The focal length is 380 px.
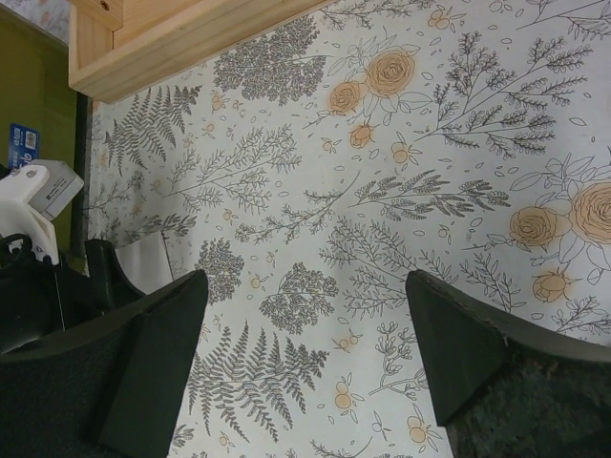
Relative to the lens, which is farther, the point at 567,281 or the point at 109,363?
the point at 567,281

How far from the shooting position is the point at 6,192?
9.95 inches

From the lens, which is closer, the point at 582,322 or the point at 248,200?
the point at 582,322

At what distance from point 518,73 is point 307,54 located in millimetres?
175

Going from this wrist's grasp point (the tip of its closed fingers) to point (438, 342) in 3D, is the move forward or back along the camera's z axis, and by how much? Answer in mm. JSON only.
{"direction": "back", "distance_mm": 33}

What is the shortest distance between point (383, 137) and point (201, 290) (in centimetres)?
20.6

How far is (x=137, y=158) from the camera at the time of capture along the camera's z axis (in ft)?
1.399

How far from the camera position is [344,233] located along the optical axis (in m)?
0.301

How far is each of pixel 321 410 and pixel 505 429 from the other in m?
0.238

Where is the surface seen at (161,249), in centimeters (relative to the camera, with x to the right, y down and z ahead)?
(-15.4, 1.7, 39.0)

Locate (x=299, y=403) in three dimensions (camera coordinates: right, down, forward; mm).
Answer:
(-8, 137, 301)

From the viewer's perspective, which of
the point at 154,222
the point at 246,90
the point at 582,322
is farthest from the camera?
the point at 154,222

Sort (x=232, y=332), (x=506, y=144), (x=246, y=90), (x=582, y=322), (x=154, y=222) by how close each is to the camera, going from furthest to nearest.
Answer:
(x=154, y=222), (x=246, y=90), (x=232, y=332), (x=506, y=144), (x=582, y=322)

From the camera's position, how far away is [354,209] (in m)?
0.299

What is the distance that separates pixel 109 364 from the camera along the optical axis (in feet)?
0.259

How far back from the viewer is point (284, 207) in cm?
33.0

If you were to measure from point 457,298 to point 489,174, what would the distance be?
0.587 feet

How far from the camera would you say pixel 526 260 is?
0.791ft

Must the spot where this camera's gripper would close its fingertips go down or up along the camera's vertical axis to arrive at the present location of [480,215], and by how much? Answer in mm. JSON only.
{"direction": "up", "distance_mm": 31}

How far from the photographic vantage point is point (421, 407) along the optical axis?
0.259 metres

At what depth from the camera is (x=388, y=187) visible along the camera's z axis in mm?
289

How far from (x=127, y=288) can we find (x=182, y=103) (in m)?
0.211

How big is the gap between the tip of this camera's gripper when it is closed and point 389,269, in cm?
14.5

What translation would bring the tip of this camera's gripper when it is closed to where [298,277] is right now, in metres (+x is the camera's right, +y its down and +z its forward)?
(-0.008, 0.018, 0.166)

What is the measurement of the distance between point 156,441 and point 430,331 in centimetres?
8.9

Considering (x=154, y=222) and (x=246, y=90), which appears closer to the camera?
(x=246, y=90)

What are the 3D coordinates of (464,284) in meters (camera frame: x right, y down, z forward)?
(0.107, 0.035, 0.256)
